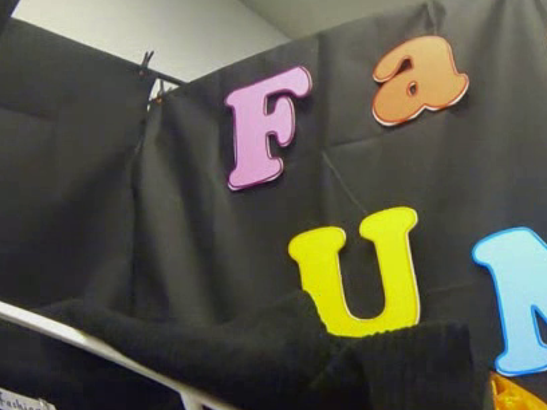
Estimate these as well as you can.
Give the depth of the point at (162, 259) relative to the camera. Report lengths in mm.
Approximately 1050 millimetres.
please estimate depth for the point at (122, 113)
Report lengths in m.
It's 1.277 metres away.
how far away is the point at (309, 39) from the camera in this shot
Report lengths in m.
1.128 metres, roughly.
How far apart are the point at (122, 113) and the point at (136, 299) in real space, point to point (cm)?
Roughly 61.7 centimetres in a straight line.
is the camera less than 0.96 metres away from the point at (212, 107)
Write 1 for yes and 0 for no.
0
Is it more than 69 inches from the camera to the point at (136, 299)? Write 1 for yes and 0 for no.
0
